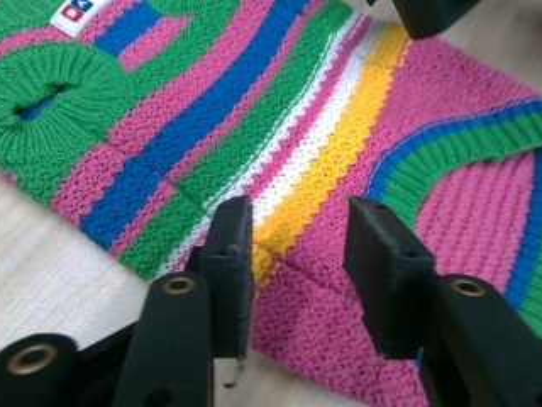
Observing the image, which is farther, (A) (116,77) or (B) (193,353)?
(A) (116,77)

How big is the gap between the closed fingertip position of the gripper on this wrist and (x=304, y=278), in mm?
24

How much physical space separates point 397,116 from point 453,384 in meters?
0.118

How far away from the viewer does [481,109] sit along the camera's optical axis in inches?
6.54

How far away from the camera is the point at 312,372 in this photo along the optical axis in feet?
0.384

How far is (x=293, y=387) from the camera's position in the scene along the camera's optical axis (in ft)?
0.404

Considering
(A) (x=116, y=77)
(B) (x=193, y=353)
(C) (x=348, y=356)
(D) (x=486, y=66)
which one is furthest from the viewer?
(D) (x=486, y=66)

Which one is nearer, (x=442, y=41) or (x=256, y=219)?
(x=256, y=219)

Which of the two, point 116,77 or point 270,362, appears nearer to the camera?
point 270,362

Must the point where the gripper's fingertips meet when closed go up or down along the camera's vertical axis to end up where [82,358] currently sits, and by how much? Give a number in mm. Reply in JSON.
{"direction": "down", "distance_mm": 18}

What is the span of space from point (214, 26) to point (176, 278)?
135 millimetres

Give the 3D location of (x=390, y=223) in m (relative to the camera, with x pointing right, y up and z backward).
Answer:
(0.028, -0.005, -0.085)

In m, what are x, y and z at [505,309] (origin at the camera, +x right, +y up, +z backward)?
(0.040, -0.018, -0.062)

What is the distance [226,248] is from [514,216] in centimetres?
13.7

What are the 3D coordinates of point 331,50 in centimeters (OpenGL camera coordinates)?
(2.7, 7.0, -16.9)

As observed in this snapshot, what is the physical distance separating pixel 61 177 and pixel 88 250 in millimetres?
28

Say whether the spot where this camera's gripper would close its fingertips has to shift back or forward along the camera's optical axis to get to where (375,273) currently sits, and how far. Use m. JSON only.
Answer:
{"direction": "back", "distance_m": 0.033}

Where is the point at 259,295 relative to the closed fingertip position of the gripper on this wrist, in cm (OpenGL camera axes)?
(-1.2, -2.4, -1.2)

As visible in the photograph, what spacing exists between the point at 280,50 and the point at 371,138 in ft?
0.190

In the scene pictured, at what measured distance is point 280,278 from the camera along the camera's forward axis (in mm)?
128

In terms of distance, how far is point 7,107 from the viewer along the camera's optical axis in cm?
13.8

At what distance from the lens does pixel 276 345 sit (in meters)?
0.120

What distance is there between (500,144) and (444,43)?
5.4 centimetres

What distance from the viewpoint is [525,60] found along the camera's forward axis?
0.651ft

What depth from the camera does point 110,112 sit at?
13.8cm

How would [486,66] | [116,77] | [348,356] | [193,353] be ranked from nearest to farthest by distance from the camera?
[193,353] < [348,356] < [116,77] < [486,66]

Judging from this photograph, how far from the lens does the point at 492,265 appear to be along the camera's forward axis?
145 millimetres
